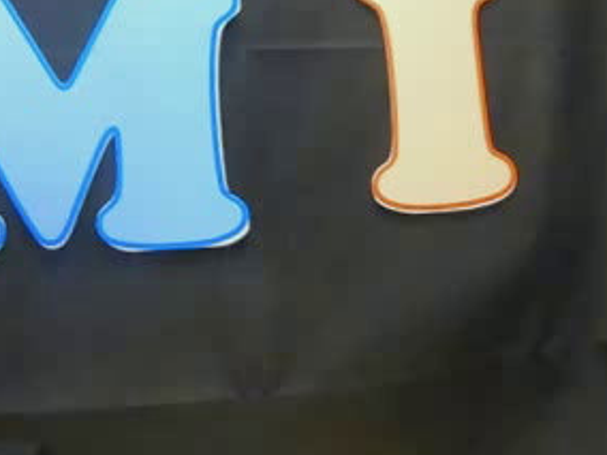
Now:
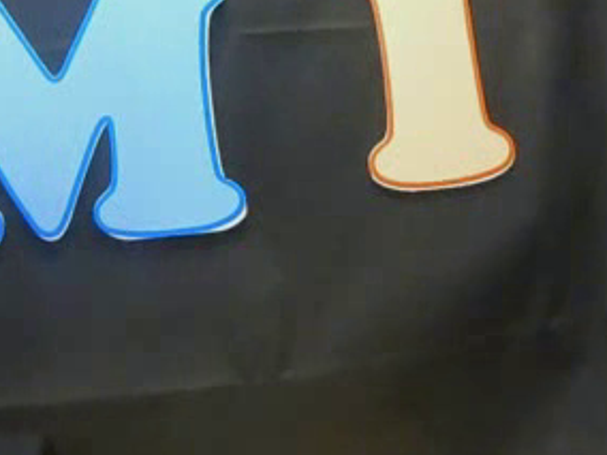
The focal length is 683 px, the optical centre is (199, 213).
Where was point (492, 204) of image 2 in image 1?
[491, 228]
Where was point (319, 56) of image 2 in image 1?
[327, 75]
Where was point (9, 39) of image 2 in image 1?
[19, 44]
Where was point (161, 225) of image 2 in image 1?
[163, 238]
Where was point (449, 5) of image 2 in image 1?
[458, 29]
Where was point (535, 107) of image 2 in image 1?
[538, 134]
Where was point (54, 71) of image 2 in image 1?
[63, 78]
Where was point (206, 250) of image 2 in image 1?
[206, 265]
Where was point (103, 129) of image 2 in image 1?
[110, 139]
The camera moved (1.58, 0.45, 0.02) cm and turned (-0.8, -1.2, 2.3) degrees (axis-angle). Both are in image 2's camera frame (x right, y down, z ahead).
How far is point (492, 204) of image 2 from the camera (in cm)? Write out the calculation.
Same point in image 1: (491, 228)
Lens distortion: too large to triangulate
Depth ≈ 62.9 cm
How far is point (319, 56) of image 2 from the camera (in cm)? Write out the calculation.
Same point in image 1: (327, 75)
Lens distortion: too large to triangulate
Depth ≈ 59.8 cm
